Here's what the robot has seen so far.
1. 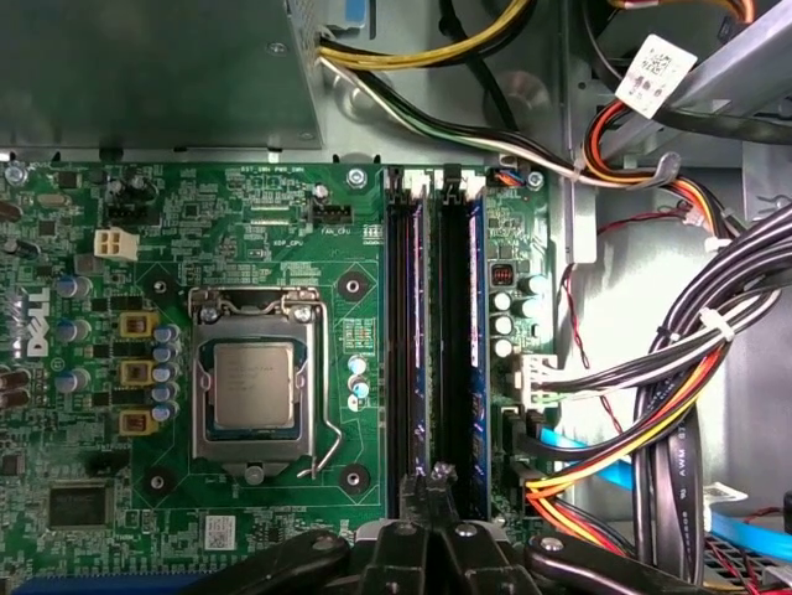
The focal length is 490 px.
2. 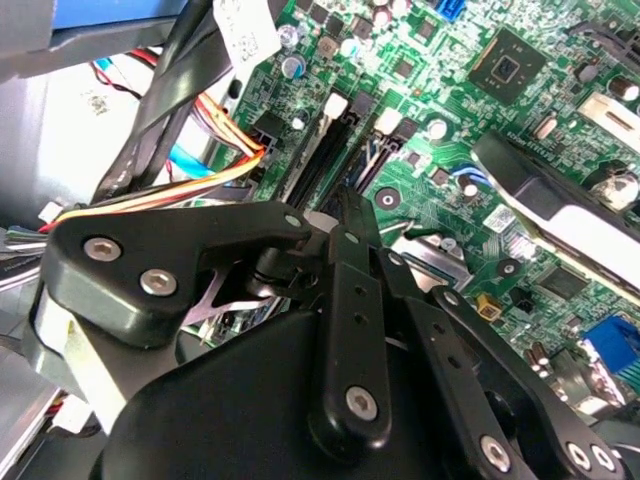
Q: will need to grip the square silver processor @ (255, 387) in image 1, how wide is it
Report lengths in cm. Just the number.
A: 3.0
